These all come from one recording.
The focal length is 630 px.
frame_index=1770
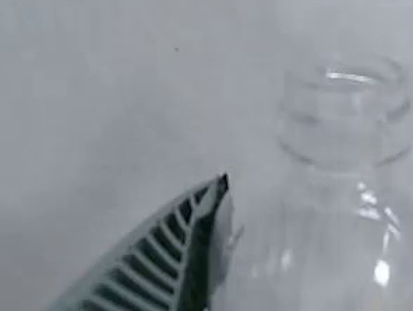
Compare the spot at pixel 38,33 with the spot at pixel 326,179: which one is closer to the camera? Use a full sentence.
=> Looking at the spot at pixel 38,33 and the spot at pixel 326,179, the camera sits closer to the spot at pixel 326,179.
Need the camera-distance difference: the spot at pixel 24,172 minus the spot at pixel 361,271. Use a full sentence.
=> Along the optical axis, the spot at pixel 24,172 lies beyond the spot at pixel 361,271 by 3.8 cm.
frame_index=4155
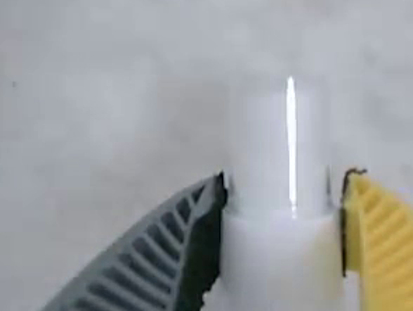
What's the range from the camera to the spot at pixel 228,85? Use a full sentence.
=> The distance from the camera to the spot at pixel 228,85 comes out to 15.5 cm.
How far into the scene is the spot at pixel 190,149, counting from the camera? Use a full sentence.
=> In camera coordinates, the spot at pixel 190,149 has a depth of 16.0 cm.
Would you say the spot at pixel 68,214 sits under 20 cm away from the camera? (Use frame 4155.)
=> Yep.
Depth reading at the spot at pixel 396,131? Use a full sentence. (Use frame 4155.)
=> The spot at pixel 396,131 is at a depth of 14.5 cm.
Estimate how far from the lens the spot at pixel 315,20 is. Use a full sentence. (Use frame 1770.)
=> The distance from the camera to the spot at pixel 315,20 comes out to 15.5 cm.
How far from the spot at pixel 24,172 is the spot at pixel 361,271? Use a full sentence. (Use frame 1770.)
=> As the crow flies, the spot at pixel 361,271 to the spot at pixel 24,172 is 9.3 cm.
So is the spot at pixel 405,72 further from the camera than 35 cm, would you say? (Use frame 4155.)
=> Nope.
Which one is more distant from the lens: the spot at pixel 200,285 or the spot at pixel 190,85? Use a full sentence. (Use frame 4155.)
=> Seen from the camera, of the spot at pixel 200,285 and the spot at pixel 190,85 the further one is the spot at pixel 190,85.
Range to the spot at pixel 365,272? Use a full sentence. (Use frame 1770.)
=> Looking through the camera, the spot at pixel 365,272 is about 13.9 cm away.
